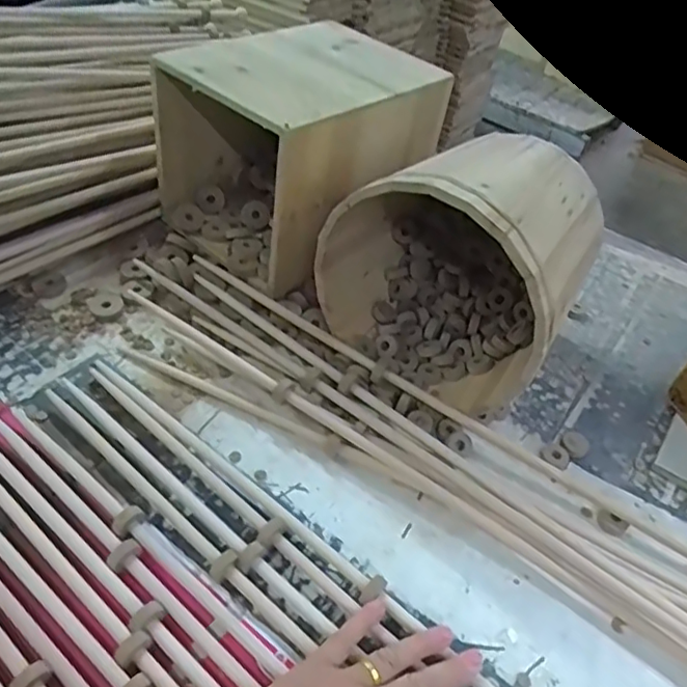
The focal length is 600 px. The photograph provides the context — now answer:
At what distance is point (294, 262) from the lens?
64.7 cm

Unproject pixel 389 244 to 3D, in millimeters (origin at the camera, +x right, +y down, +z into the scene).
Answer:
(51, -109, 665)

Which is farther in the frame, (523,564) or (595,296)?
(595,296)

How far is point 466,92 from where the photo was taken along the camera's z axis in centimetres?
166.2

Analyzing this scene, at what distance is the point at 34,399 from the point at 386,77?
48.2 cm

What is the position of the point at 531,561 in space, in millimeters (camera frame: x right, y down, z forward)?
(158, 183, 504)

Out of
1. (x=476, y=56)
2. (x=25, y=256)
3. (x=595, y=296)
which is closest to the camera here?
(x=25, y=256)

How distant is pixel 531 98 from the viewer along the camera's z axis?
7.329ft

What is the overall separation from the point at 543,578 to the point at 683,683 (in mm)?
118

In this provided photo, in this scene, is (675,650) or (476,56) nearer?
(675,650)

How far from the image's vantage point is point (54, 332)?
0.625 m

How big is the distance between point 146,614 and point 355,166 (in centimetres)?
45.6

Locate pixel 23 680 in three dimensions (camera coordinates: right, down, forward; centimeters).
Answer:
(-20.4, 21.5, 38.4)

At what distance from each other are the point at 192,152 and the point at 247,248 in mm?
130

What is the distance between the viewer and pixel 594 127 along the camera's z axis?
7.130 ft

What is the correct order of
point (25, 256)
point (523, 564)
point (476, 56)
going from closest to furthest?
1. point (523, 564)
2. point (25, 256)
3. point (476, 56)

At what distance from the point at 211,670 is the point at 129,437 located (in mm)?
216

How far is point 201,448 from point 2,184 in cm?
34.9

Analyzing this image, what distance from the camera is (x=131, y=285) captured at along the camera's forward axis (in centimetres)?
67.6

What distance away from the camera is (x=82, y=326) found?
63.2 cm

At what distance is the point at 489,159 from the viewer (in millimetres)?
535

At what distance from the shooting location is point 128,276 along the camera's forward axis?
681 mm

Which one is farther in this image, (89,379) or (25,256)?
(25,256)
